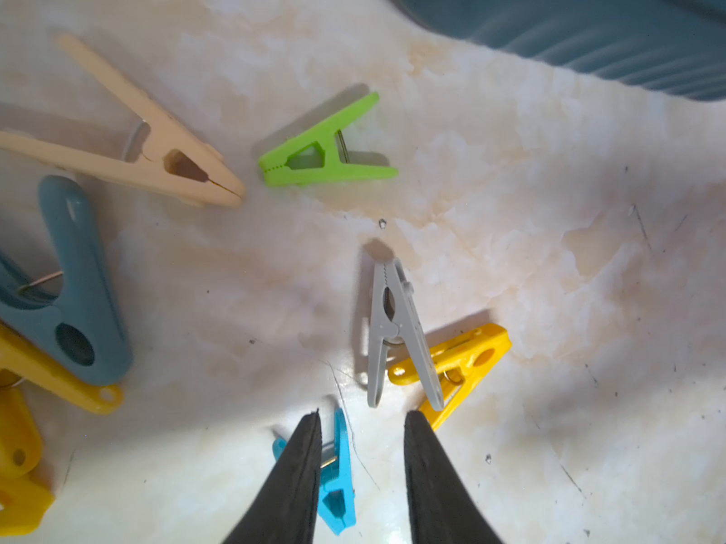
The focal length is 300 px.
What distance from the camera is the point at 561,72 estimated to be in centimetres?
14.0

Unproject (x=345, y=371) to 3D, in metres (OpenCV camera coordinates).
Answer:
(-0.007, 0.038, 0.126)

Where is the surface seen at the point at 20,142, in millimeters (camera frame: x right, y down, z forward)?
(-90, -32, 76)

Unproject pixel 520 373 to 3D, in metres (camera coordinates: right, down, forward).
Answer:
(0.079, 0.048, 0.156)

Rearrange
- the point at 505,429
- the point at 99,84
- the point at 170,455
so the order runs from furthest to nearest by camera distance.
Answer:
the point at 505,429 > the point at 170,455 > the point at 99,84

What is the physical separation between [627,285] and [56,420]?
25.9cm

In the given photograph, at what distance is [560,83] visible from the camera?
0.140m

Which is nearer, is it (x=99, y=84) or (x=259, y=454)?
(x=99, y=84)

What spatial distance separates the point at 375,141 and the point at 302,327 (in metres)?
0.073

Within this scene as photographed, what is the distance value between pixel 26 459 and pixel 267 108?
0.125 meters

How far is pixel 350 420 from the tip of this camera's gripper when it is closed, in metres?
0.035

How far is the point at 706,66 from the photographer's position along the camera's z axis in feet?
0.412

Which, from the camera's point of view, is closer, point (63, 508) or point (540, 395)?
point (63, 508)

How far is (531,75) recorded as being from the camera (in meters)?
0.135

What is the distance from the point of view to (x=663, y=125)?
16.5cm

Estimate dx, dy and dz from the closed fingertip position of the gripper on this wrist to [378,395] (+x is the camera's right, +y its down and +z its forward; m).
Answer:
(0.008, 0.000, 0.031)

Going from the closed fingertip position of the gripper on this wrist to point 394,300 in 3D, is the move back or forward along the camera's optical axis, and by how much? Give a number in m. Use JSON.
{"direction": "forward", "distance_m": 0.024}

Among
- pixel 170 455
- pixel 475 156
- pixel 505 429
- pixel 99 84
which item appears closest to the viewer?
pixel 99 84

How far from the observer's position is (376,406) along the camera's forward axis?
0.130 metres

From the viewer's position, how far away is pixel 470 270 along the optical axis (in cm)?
13.9

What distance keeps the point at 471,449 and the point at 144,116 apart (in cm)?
18.2

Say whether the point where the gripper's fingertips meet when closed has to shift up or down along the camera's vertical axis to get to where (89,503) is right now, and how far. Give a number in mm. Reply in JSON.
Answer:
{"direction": "down", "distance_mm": 26}

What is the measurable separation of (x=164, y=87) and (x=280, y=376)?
100mm

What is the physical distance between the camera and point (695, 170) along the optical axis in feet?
0.582

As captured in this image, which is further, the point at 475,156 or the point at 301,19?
the point at 475,156

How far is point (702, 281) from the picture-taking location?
192 millimetres

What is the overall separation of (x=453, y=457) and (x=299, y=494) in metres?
0.106
